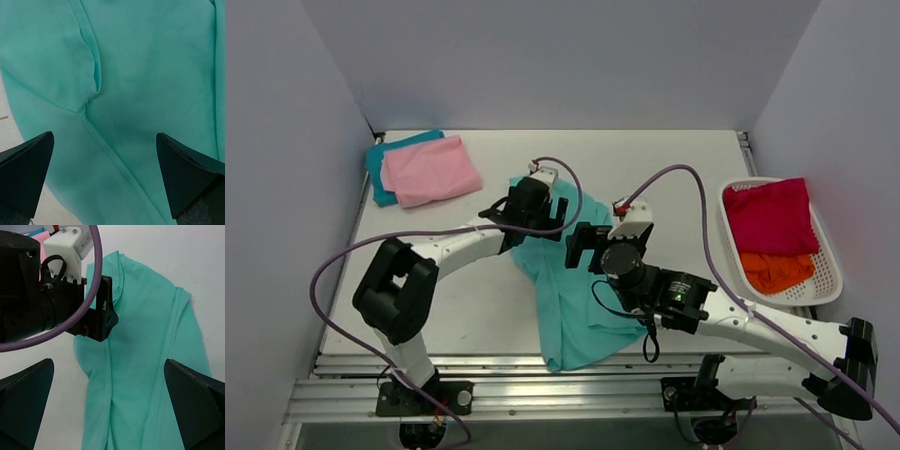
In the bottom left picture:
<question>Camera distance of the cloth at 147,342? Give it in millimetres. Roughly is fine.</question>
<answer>399</answer>
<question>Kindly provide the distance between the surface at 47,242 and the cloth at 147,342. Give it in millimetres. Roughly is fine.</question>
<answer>263</answer>
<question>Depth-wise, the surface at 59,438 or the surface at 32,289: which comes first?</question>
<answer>surface at 32,289</answer>
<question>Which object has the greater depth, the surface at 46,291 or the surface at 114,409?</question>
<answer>surface at 114,409</answer>
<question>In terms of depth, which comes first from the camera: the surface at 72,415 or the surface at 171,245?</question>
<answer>surface at 72,415</answer>
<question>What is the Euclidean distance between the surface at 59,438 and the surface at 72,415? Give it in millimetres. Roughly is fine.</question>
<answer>51</answer>
